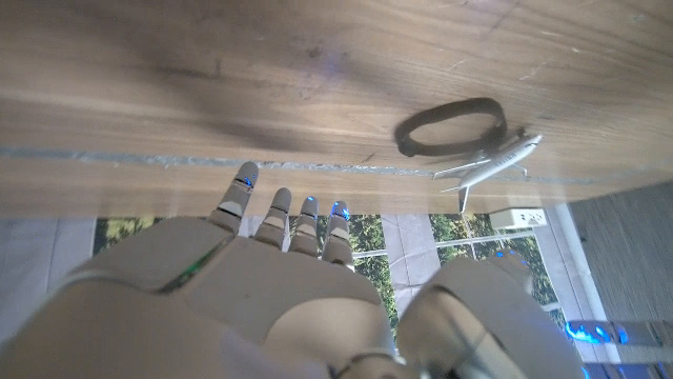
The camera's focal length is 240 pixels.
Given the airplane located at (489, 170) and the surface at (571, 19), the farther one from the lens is the airplane located at (489, 170).
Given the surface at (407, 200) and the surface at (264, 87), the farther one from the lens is the surface at (407, 200).
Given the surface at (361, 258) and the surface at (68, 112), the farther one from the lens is the surface at (361, 258).
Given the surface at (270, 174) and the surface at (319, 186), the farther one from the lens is the surface at (319, 186).
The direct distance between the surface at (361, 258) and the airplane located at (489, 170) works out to 13 in.
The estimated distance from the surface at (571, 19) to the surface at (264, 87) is 7 in.
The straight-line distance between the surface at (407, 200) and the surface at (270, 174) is 11 in.
